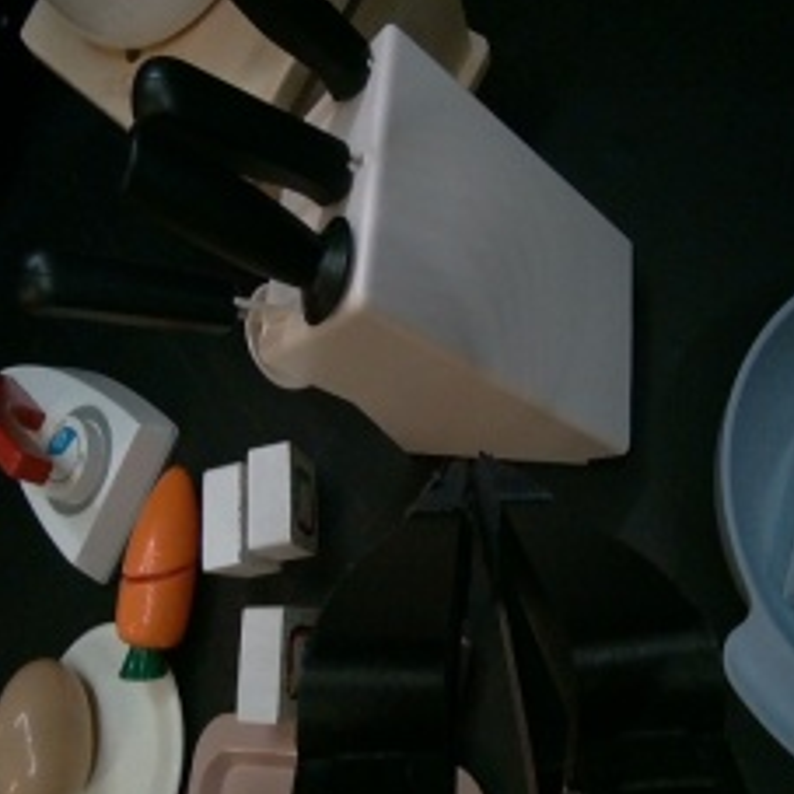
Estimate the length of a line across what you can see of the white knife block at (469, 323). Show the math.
True size ≈ 14.2 cm
Edges: (336, 207), (618, 453)
Size in the image = √((618 - 336)² + (453 - 207)²) = 374 px
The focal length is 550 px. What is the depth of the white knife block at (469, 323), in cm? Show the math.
Distance = focal length × true size / size in the image = 550 × 14.2 / 374 = 20.9 cm
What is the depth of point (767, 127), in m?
0.279
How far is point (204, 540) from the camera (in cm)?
28.3
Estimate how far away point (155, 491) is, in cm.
31.6
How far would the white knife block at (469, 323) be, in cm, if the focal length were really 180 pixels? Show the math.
Distance = focal length × true size / size in the image = 180 × 14.2 / 374 = 6.8 cm
